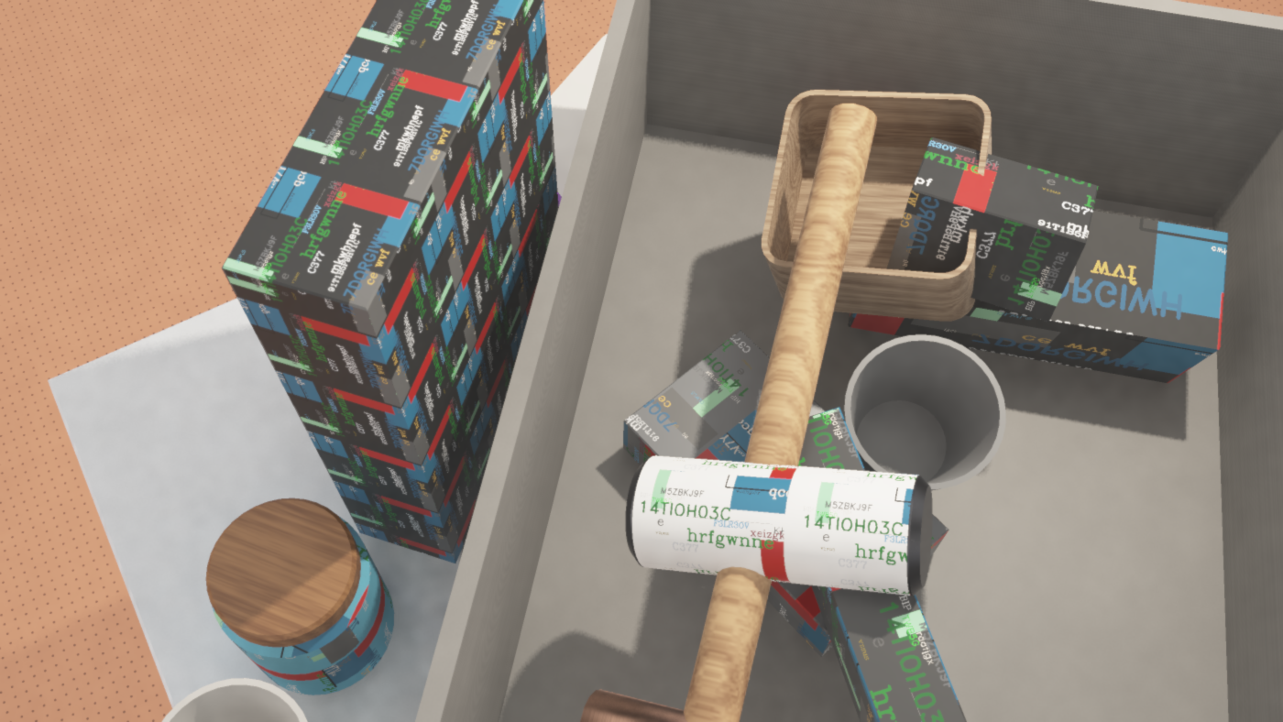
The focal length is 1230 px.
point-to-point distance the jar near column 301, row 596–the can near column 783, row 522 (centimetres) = 23
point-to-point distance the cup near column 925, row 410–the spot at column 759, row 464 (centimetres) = 15
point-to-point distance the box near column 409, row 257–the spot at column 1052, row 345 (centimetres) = 42
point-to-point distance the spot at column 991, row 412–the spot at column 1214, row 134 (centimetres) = 27
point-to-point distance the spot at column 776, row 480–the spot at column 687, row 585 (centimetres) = 16
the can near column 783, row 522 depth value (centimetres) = 54
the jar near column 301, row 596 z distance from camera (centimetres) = 58
